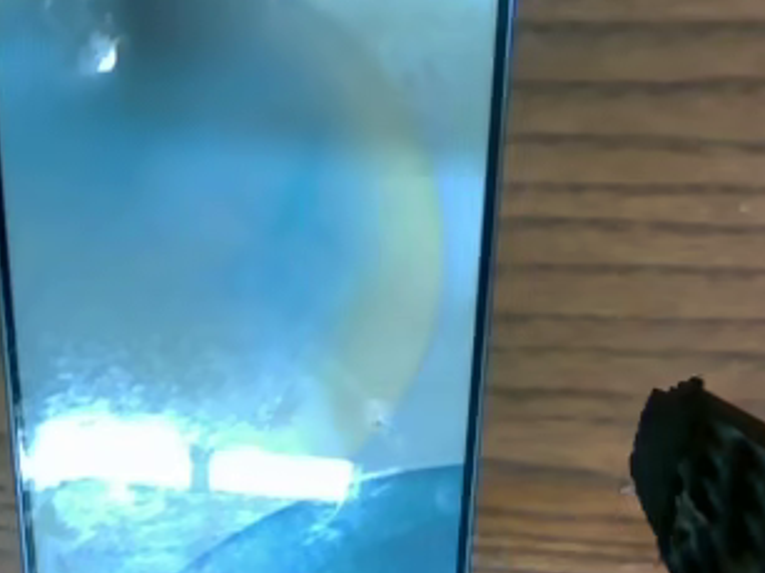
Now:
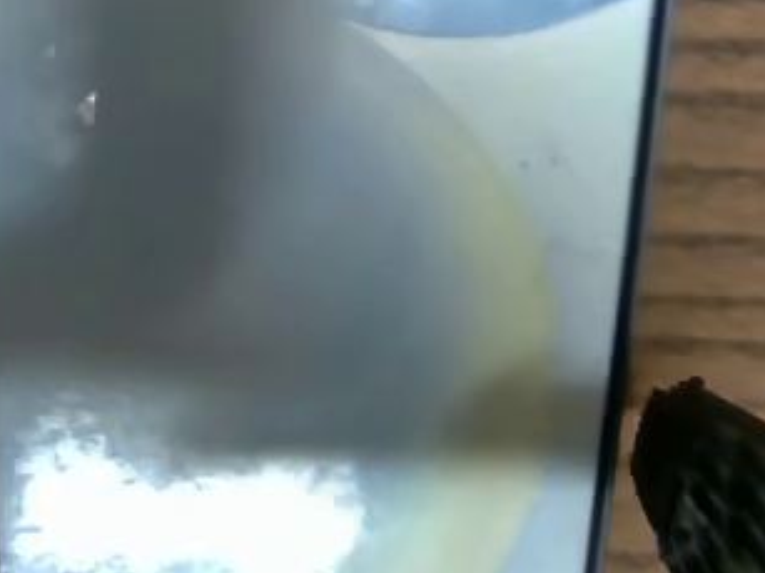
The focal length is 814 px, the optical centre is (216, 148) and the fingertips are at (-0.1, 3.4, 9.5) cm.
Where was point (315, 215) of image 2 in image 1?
[256, 130]
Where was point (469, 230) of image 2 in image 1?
[369, 133]
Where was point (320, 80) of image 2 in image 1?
[251, 19]
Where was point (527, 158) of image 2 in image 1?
[411, 76]
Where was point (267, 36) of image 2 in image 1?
out of view
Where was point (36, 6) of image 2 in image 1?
out of view
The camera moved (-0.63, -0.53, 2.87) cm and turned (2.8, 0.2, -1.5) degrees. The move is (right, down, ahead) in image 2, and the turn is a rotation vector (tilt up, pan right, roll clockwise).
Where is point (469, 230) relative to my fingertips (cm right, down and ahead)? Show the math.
Match in image 1: (369, 133)
Lens distortion: small
With the camera's turn undone = (369, 133) rotated by (-2.8, -0.2, 1.5) degrees = (366, 177)
Shift in x = 366 - 469 = -103 px
Pixels from centre = 366 - 216 = 150 px
Depth = (focal length * move right - pixels from centre * move ahead) / shift = (814 * (-0.63) - 150 * 2.87) / (-103) = (-512.82 - 430.5) / (-103) = -943.32 / (-103) = 9.2 cm
Right of the camera = (x - centre x) * depth / focal length = (469 - 216) * 9.2 / 814 = 2.9 cm
Down from the camera = (y - centre y) * depth / focal length = (230 - 148) * 9.2 / 814 = 0.9 cm
From the fingertips = (right, down, depth) - fingertips = (2.9, 0.9, 9.2) - (-0.1, 3.4, 9.5) = (3.0, -2.5, -0.3) cm
If I closed now, would that point be between the fingertips? no
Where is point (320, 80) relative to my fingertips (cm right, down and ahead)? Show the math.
Match in image 1: (251, 19)
Lens distortion: small
With the camera's turn undone = (251, 19) rotated by (-2.8, -0.2, 1.5) degrees = (251, 60)
Shift in x = 251 - 320 = -69 px
Pixels from centre = 251 - 216 = 35 px
Depth = (focal length * move right - pixels from centre * move ahead) / shift = (814 * (-0.63) - 35 * 2.87) / (-69) = (-512.82 - 100.45) / (-69) = -613.27 / (-69) = 8.9 cm
Right of the camera = (x - centre x) * depth / focal length = (320 - 216) * 8.9 / 814 = 1.1 cm
Down from the camera = (y - centre y) * depth / focal length = (80 - 148) * 8.9 / 814 = -0.7 cm
From the fingertips = (right, down, depth) - fingertips = (1.1, -0.7, 8.9) - (-0.1, 3.4, 9.5) = (1.2, -4.1, -0.6) cm
If I closed now, would that point be between the fingertips? no
